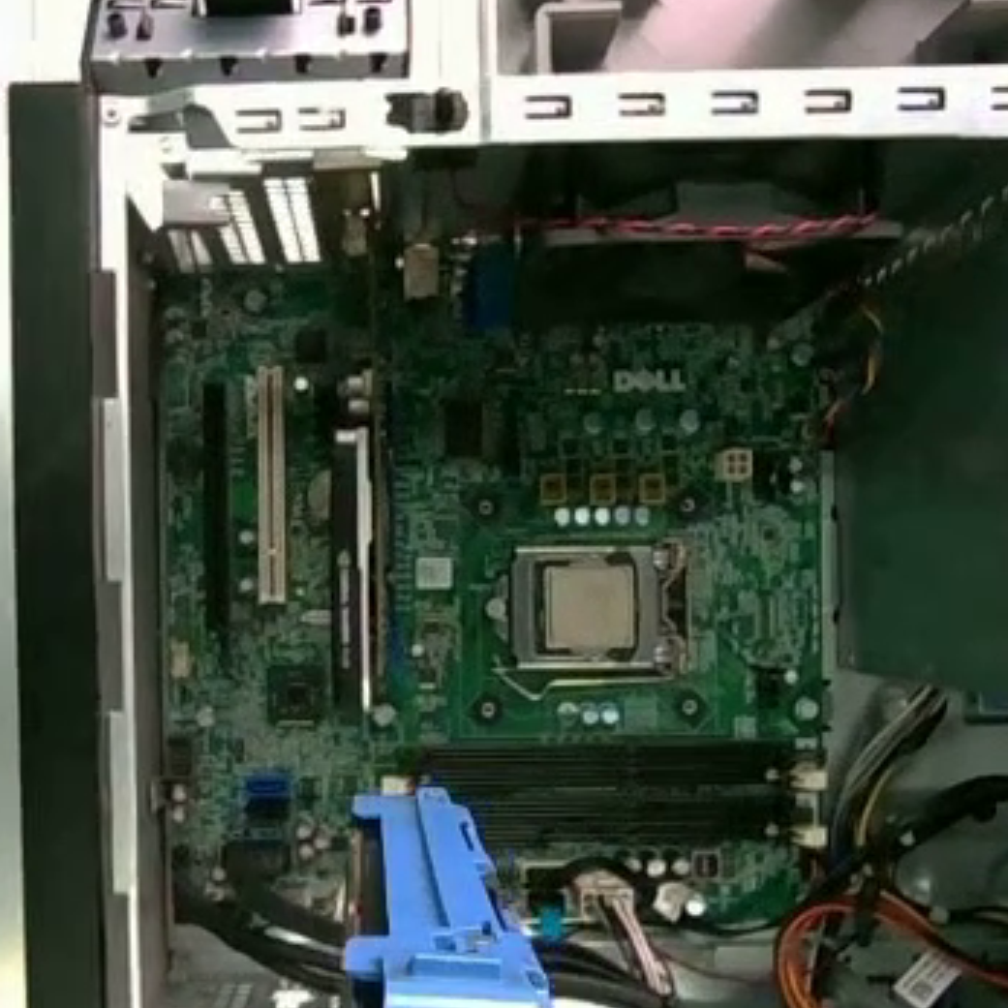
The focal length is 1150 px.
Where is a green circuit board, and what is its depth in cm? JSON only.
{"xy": [585, 504], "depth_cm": 42.5}
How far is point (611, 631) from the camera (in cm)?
42.1
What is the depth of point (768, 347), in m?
0.419
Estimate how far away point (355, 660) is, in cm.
35.8
